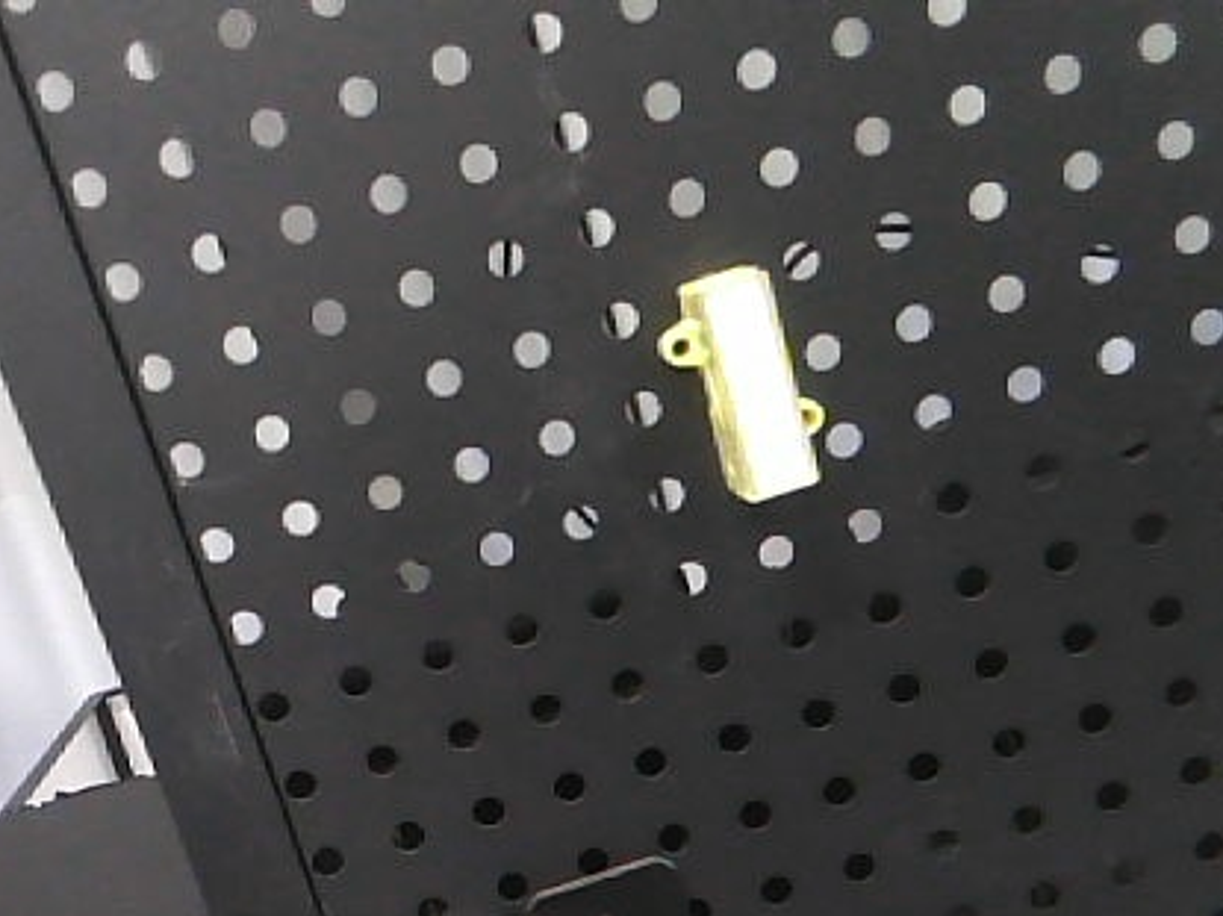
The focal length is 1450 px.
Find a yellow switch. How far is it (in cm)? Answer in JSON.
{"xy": [752, 387], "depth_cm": 23.7}
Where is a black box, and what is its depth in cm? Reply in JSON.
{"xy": [75, 899], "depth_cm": 33.1}
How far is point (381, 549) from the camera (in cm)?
25.6
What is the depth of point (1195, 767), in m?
0.277
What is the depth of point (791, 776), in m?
0.272
